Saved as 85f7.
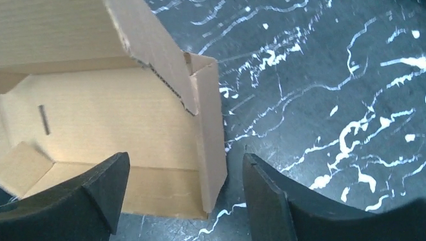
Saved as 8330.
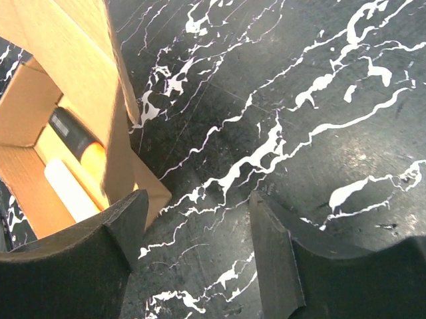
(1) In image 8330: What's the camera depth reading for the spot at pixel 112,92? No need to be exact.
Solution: approximately 15 centimeters
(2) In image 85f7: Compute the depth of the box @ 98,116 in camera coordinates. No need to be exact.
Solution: approximately 24 centimeters
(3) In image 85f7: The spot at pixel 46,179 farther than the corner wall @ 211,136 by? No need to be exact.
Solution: approximately 7 centimeters
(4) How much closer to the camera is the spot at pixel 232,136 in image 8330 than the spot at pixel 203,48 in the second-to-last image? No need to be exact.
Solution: 6 centimeters
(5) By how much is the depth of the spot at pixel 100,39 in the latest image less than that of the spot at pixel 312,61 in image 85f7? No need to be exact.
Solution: 11 centimeters
